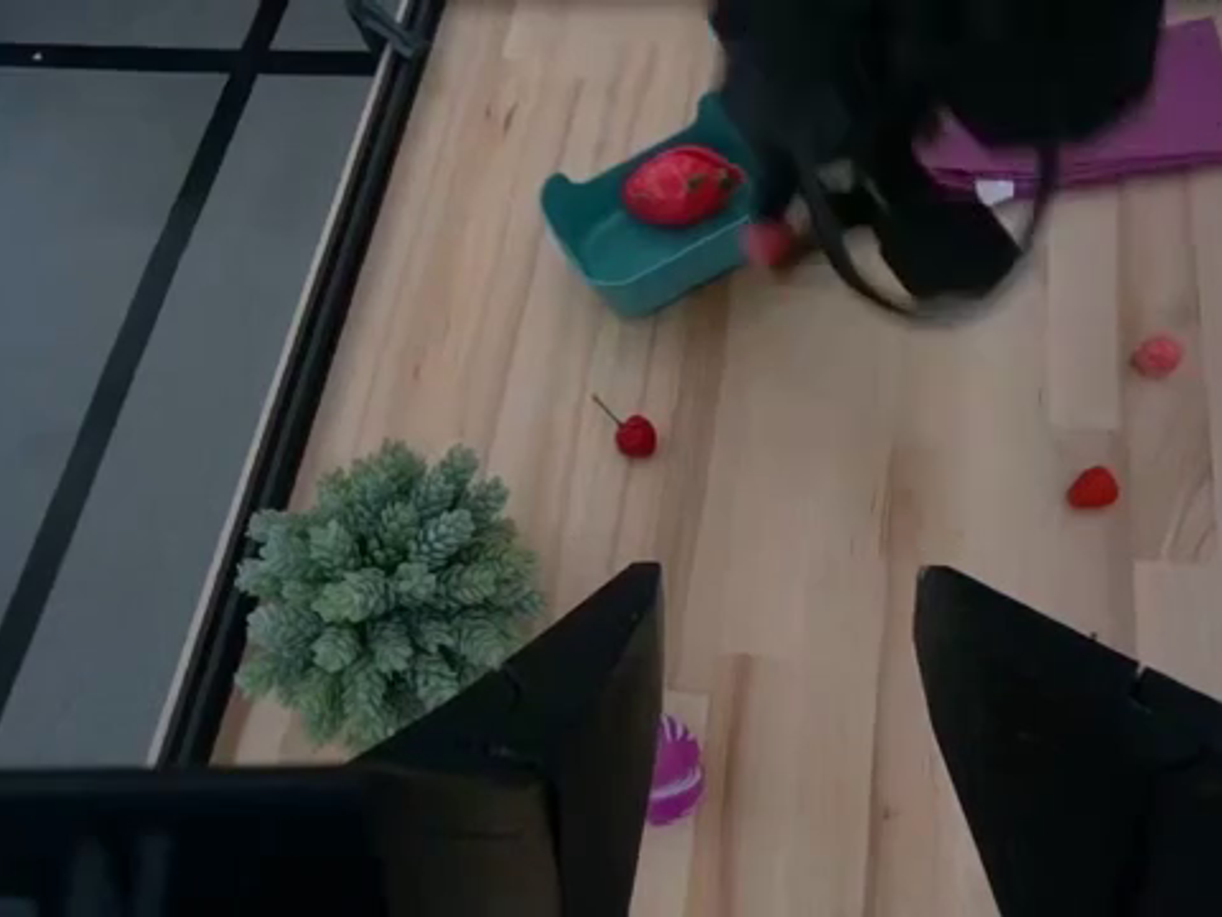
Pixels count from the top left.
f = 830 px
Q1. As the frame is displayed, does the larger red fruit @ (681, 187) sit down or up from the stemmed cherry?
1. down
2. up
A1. 2.

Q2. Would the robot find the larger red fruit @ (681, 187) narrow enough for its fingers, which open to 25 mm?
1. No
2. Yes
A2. 1.

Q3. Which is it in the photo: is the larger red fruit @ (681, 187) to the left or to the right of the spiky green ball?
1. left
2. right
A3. 2.

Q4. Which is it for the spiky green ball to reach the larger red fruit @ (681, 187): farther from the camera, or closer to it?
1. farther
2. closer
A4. 1.

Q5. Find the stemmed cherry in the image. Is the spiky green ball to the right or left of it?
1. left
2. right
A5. 1.

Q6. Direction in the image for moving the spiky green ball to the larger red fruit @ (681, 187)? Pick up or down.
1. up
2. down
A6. 1.

